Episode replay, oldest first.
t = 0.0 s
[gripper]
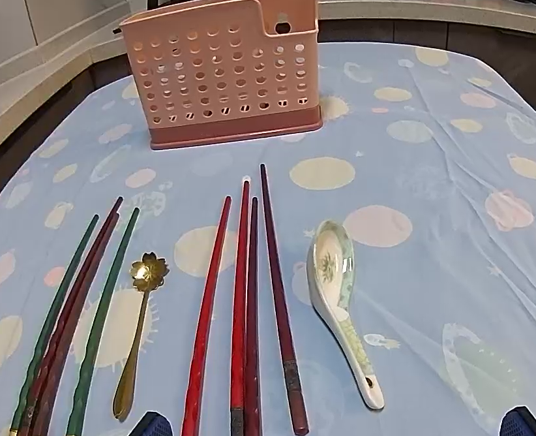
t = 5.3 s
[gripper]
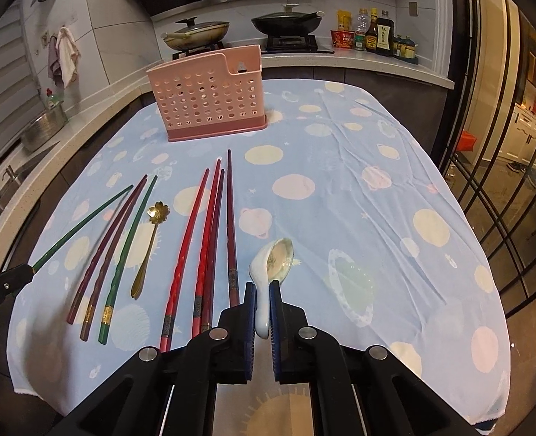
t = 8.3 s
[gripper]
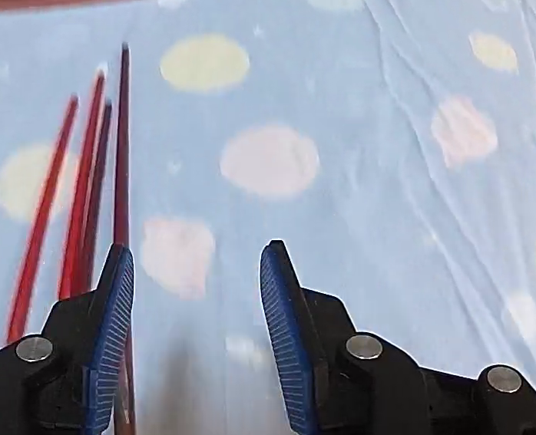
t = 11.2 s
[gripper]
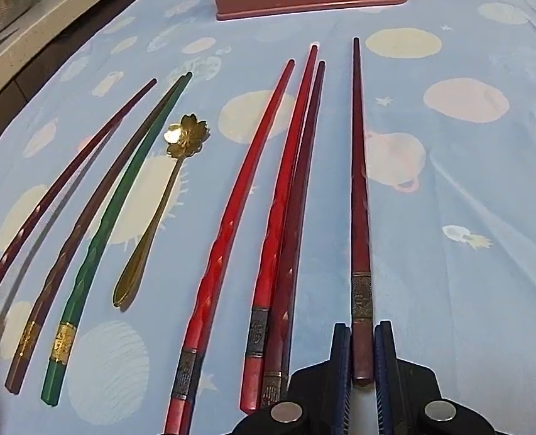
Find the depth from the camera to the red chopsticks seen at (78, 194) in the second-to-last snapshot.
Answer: 223 mm
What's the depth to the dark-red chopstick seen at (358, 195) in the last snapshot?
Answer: 167 mm
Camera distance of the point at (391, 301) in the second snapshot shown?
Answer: 162 mm
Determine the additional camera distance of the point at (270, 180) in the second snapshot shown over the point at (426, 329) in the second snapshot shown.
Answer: 133 mm
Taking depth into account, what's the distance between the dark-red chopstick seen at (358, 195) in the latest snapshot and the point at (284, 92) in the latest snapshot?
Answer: 100 mm
